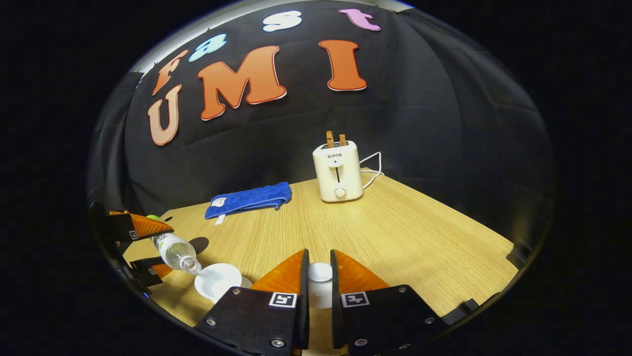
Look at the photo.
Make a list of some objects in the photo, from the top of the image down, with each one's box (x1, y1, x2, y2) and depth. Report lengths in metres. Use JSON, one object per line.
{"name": "orange letter", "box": [198, 46, 286, 121], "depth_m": 0.444}
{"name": "white toaster", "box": [313, 139, 363, 202], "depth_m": 0.402}
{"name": "blue towel", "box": [205, 182, 291, 219], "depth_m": 0.521}

